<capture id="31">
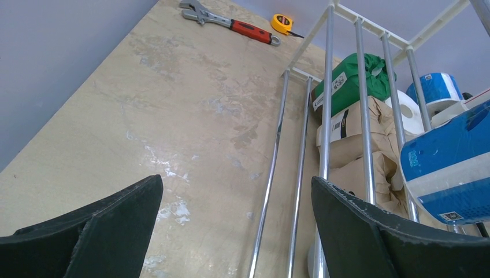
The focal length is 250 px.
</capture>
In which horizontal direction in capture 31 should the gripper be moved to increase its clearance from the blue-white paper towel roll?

left

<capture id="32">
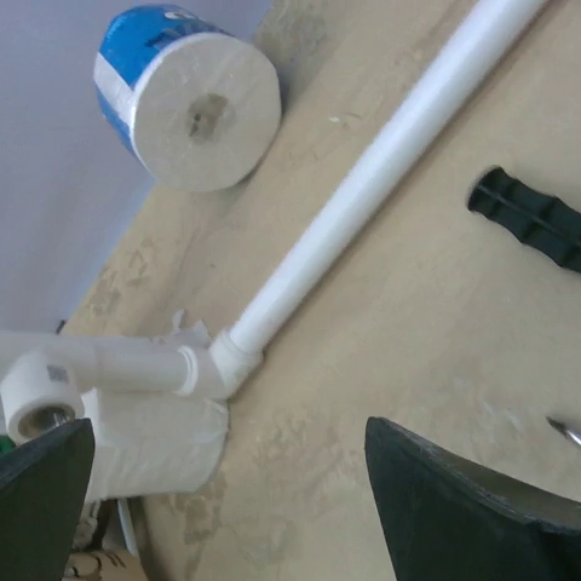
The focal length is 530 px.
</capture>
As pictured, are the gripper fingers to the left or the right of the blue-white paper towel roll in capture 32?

right

